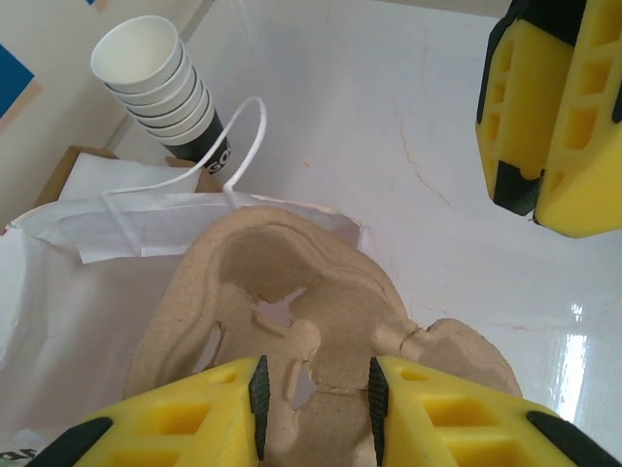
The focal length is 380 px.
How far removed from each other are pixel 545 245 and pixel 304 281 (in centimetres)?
36.3

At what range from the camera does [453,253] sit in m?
0.43

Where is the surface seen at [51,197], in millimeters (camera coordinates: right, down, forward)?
(-347, -48, 504)

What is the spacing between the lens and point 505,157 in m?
0.14

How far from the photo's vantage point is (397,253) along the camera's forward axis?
1.453 feet

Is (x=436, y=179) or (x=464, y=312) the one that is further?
(x=436, y=179)

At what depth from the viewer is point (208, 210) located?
21.5cm

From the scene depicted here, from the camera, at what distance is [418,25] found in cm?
57.1

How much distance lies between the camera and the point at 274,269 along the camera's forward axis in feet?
0.54

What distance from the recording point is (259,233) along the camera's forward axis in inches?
5.89

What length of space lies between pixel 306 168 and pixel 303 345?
0.35 meters

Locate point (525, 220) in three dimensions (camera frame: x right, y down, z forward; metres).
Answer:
(0.245, -0.014, 0.434)

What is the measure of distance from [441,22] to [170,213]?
21.14 inches

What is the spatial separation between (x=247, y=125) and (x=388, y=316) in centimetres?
43.8

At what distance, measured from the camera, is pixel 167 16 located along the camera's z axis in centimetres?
63.1

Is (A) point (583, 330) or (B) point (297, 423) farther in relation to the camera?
(A) point (583, 330)

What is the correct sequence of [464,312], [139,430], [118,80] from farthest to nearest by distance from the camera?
[464,312], [118,80], [139,430]

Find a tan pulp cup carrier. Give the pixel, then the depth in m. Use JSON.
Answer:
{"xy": [301, 292], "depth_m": 0.179}
